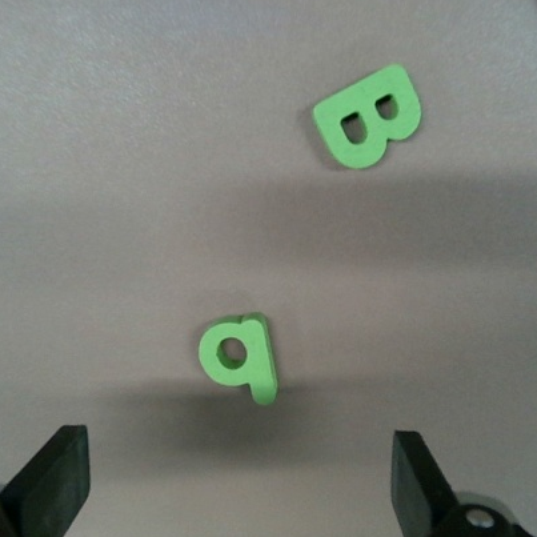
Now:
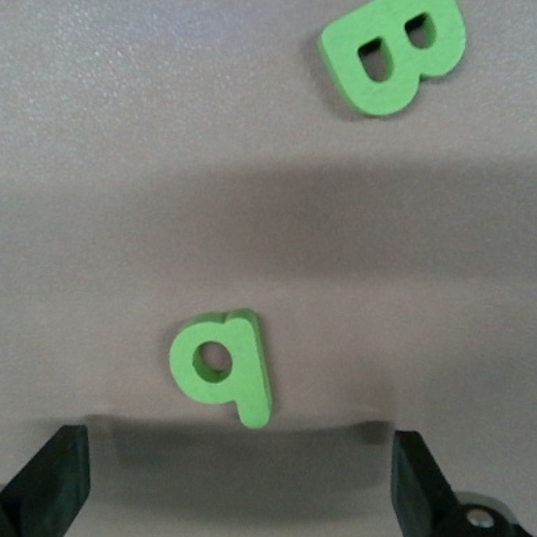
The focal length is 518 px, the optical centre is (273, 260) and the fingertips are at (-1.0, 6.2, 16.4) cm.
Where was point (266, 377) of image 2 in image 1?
[273, 365]
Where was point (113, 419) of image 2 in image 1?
[150, 395]
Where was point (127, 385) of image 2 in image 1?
[163, 369]
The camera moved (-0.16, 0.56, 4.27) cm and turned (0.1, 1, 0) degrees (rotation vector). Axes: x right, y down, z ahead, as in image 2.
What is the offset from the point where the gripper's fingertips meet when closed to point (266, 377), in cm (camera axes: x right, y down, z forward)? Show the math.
Same point in image 1: (273, 365)
Lens distortion: small
With the camera's turn undone = (273, 365) rotated by (-0.1, -1, 0) degrees = (264, 366)
Parallax in y = 366 − 377 = -11 px
Pixels from centre = 366 − 260 = 106 px
Depth = (focal length × move down − pixels from centre × move ahead) ÷ parallax = (518 × 0.56 − 106 × 4.27) ÷ (-11) = (290.08 − 452.62) ÷ (-11) = -162.54 ÷ (-11) = 14.8 cm
Right of the camera = (x − centre x) × depth ÷ focal length = (266 − 273) × 14.8 ÷ 518 = -0.2 cm
Down from the camera = (y − centre y) × depth ÷ focal length = (377 − 260) × 14.8 ÷ 518 = 3.3 cm
Offset = (right, down, depth) − fingertips = (-0.2, 3.3, 14.8) − (-1.0, 6.2, 16.4) = (0.8, -2.9, -1.6) cm
Would closing now pinch that exact spot? no
